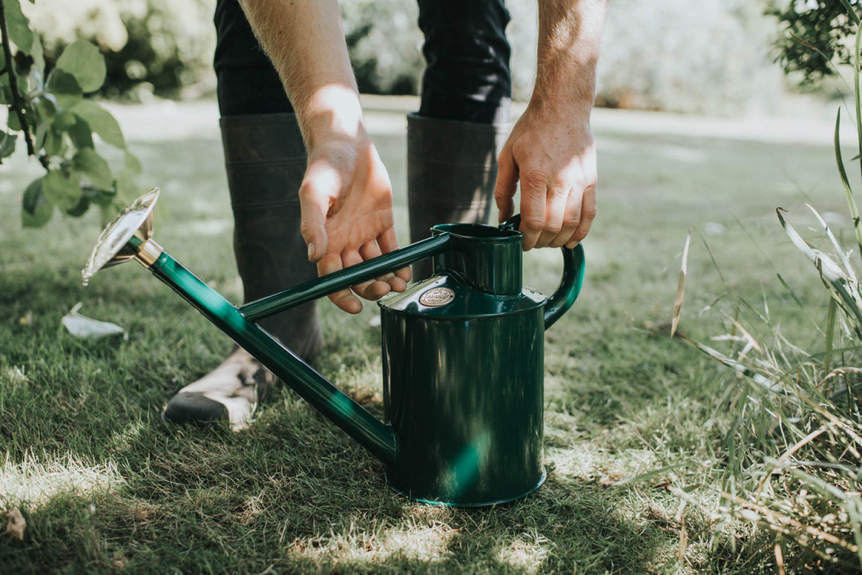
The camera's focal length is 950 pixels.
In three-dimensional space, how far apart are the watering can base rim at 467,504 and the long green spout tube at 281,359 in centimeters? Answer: about 25.3 cm
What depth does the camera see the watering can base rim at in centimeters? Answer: about 101.4 cm
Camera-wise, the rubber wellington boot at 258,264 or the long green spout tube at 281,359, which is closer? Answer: the long green spout tube
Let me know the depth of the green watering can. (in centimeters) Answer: about 98.5 cm
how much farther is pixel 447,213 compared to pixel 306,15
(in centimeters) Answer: about 36.5 cm
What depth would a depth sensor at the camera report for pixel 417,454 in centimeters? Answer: about 101.2 cm
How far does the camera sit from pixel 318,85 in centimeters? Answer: about 101.1 cm
